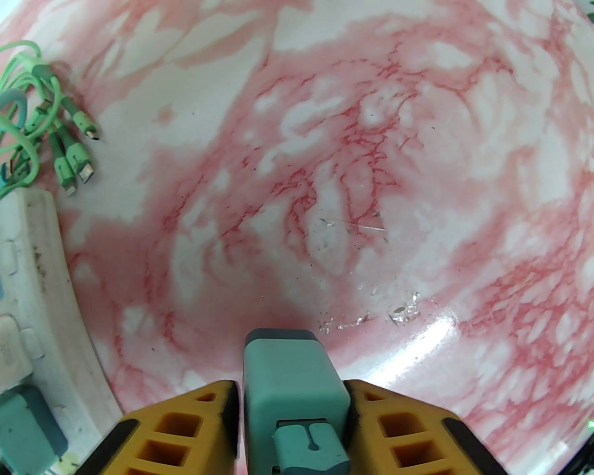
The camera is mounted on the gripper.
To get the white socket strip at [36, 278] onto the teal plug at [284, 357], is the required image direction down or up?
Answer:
Down
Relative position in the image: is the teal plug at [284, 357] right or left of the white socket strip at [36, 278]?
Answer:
Right
